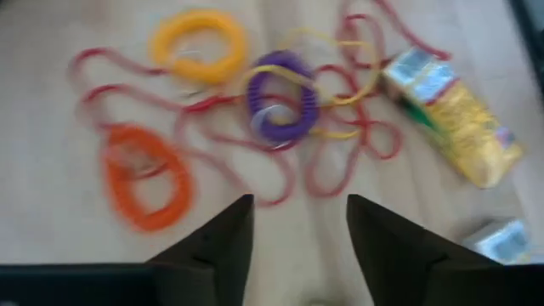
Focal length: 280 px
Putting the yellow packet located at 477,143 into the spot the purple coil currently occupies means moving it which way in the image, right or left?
left
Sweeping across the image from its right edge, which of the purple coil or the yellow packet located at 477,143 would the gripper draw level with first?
the yellow packet
